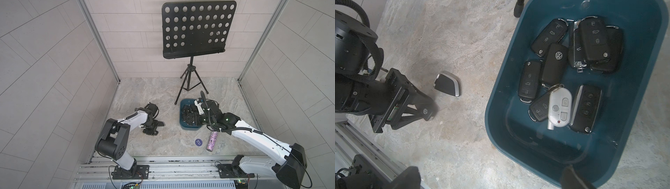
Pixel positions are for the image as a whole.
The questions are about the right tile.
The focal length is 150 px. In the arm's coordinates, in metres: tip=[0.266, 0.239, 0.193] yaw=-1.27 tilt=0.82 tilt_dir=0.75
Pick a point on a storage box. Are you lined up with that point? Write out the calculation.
Storage box: at (503, 76)
Where the gripper would land, going straight down: (534, 144)
Gap right in the image ≈ -0.034 m
Gap up in the image ≈ 0.101 m
Image right, in the arm's axes = (cos(yaw), sin(yaw)) = (cos(-1.27), sin(-1.27)) = (0.296, -0.955)
Image up, in the arm's axes = (-sin(yaw), cos(yaw)) = (0.955, 0.296)
Move = gap right × image right + gap up × image up = -0.034 × (0.296, -0.955) + 0.101 × (0.955, 0.296) = (0.086, 0.062) m
Goal = tip + move = (0.266, 0.239) + (0.086, 0.062) = (0.352, 0.301) m
Length of the move = √(0.086² + 0.062²) = 0.106 m
Lined up (within 0.02 m)? 0.106 ≥ 0.02, so no
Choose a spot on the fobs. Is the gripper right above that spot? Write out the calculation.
Fobs: at (553, 63)
Where the gripper would land, going straight down: (534, 144)
Gap right in the image ≈ 0.042 m
Gap up in the image ≈ 0.122 m
Image right, in the arm's axes = (cos(yaw), sin(yaw)) = (cos(-1.27), sin(-1.27)) = (0.296, -0.955)
Image up, in the arm's axes = (-sin(yaw), cos(yaw)) = (0.955, 0.296)
Move = gap right × image right + gap up × image up = 0.042 × (0.296, -0.955) + 0.122 × (0.955, 0.296) = (0.129, -0.004) m
Goal = tip + move = (0.266, 0.239) + (0.129, -0.004) = (0.395, 0.235) m
Length of the move = √(0.129² + (-0.004)²) = 0.129 m
Lined up (within 0.02 m)? 0.129 ≥ 0.02, so no
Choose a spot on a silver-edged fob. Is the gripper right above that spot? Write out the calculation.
Silver-edged fob: at (447, 86)
Where the gripper would land, going straight down: (534, 144)
Gap right in the image ≈ -0.187 m
Gap up in the image ≈ 0.110 m
Image right, in the arm's axes = (cos(yaw), sin(yaw)) = (cos(-1.27), sin(-1.27)) = (0.296, -0.955)
Image up, in the arm's axes = (-sin(yaw), cos(yaw)) = (0.955, 0.296)
Move = gap right × image right + gap up × image up = -0.187 × (0.296, -0.955) + 0.110 × (0.955, 0.296) = (0.050, 0.211) m
Goal = tip + move = (0.266, 0.239) + (0.050, 0.211) = (0.316, 0.450) m
Length of the move = √(0.050² + 0.211²) = 0.217 m
Lined up (within 0.02 m)? 0.217 ≥ 0.02, so no
